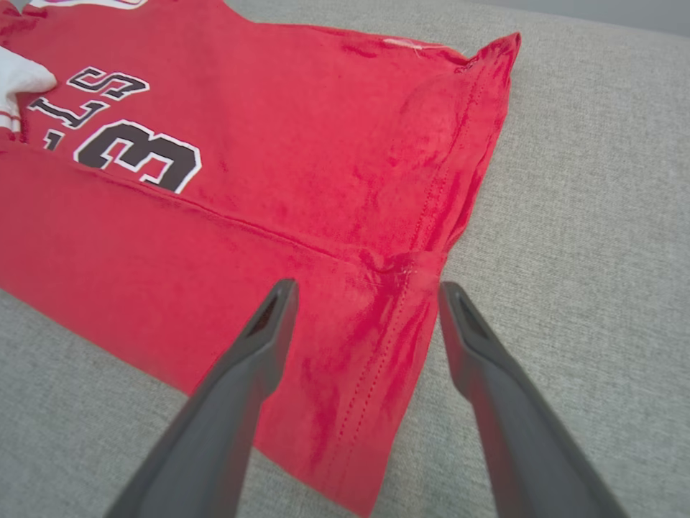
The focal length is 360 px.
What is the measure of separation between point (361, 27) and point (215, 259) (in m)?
0.204

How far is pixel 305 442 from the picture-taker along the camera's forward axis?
13.1cm

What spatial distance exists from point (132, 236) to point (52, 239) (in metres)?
0.047

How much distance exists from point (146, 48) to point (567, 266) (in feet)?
1.027

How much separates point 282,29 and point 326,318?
219 mm

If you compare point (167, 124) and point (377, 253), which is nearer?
point (377, 253)

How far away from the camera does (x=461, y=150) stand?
0.183 meters

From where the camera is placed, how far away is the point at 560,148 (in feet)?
0.613

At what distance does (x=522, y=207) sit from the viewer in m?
0.171

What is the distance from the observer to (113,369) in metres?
0.159

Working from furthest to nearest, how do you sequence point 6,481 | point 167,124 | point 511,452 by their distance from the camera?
point 167,124
point 6,481
point 511,452

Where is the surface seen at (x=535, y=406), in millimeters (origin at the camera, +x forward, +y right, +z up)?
(66, 36, -28)

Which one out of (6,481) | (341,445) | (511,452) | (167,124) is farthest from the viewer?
(167,124)

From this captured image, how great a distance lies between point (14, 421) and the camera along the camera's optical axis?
0.157m

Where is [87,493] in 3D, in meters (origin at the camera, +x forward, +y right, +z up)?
(0.143, -0.106, -0.096)

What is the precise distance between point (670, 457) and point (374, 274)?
130mm

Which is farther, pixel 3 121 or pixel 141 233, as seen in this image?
pixel 3 121

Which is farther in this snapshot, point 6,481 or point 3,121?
point 3,121

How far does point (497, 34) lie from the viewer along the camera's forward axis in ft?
0.805

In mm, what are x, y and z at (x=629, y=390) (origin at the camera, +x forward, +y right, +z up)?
(132, 111, -51)

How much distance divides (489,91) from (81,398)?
0.838 feet

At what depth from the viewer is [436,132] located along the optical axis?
0.628ft

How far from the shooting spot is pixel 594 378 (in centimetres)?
13.5
